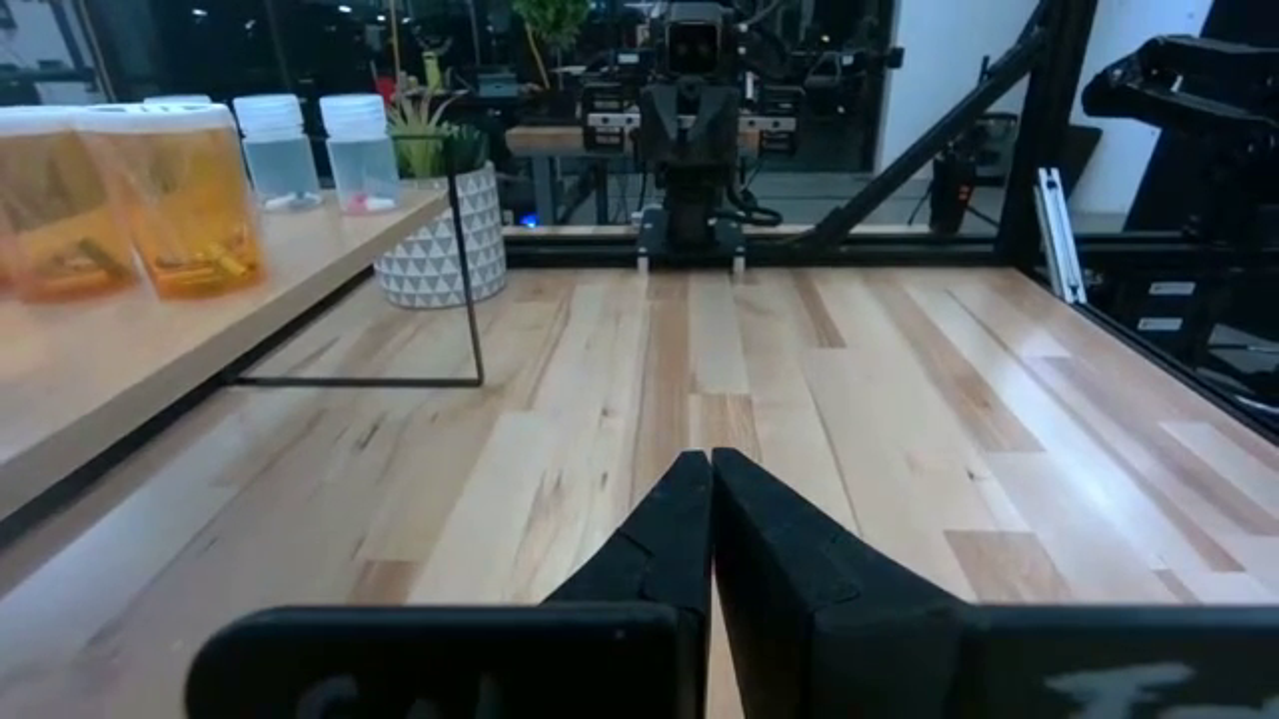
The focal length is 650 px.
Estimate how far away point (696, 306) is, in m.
0.633
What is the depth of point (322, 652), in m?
0.036
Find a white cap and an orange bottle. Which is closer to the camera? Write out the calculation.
White cap: pixel (352, 112), depth ~ 35.0 cm
Orange bottle: pixel (166, 146), depth ~ 21.9 cm
Compare the depths: 21.9 < 35.0
Answer: orange bottle
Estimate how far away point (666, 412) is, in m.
0.450
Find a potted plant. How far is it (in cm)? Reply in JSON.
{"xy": [420, 268], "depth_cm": 61.9}
